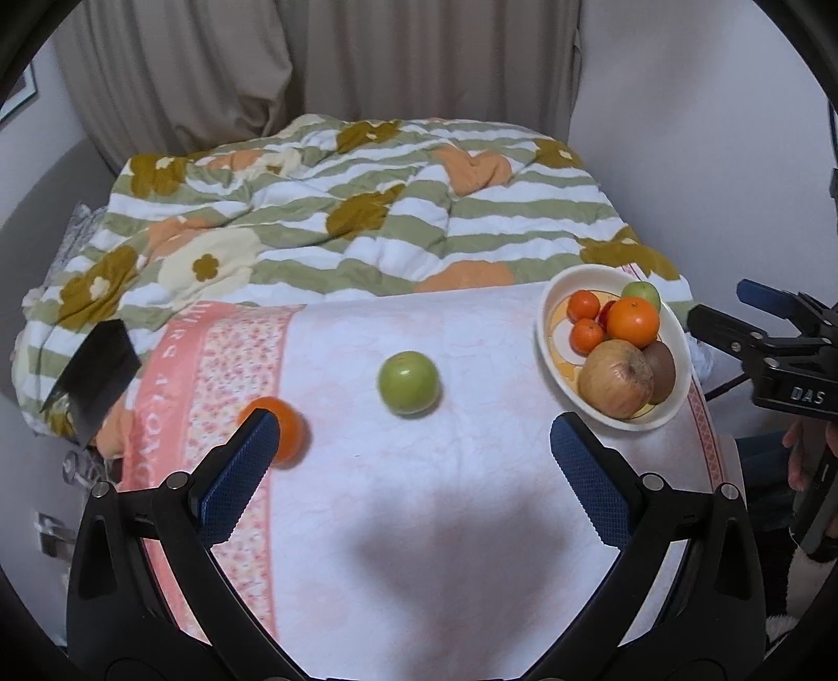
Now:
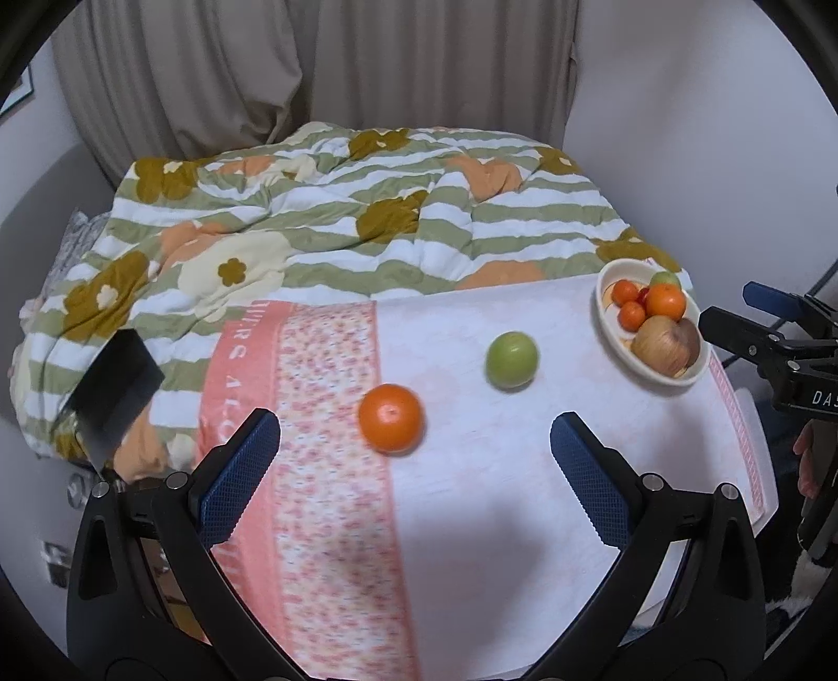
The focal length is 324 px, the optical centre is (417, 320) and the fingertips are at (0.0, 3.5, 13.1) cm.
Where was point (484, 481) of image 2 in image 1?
[360, 509]
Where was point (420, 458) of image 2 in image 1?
[298, 474]
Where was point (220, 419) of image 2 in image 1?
[148, 412]
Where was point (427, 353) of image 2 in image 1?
[328, 365]
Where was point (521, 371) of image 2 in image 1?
[414, 397]
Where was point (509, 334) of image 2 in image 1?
[402, 355]
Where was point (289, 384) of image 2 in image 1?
[204, 385]
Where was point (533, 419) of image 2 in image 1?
[428, 452]
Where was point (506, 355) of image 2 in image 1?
[394, 378]
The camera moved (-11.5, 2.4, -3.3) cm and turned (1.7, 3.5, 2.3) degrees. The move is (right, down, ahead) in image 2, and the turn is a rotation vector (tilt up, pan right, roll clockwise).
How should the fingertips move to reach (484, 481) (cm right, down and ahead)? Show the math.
In image 1: (360, 509)
Lens distortion: too large to triangulate
Depth by eye: about 25.8 cm
Right of the camera: about 6.0 cm
Down from the camera: about 14.3 cm
From the fingertips = (right, down, depth) - fingertips = (6.0, 14.3, 25.8) - (0.0, 3.5, 13.1) = (6.0, 10.8, 12.7) cm
Between the fingers? no
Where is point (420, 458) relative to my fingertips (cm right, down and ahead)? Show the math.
In image 1: (298, 474)
Lens distortion: too large to triangulate
Depth by eye: about 27.2 cm
Right of the camera: about 0.3 cm
Down from the camera: about 12.4 cm
From the fingertips = (right, down, depth) - fingertips = (0.3, 12.4, 27.2) - (0.0, 3.5, 13.1) = (0.3, 8.9, 14.1) cm
Between the fingers? no
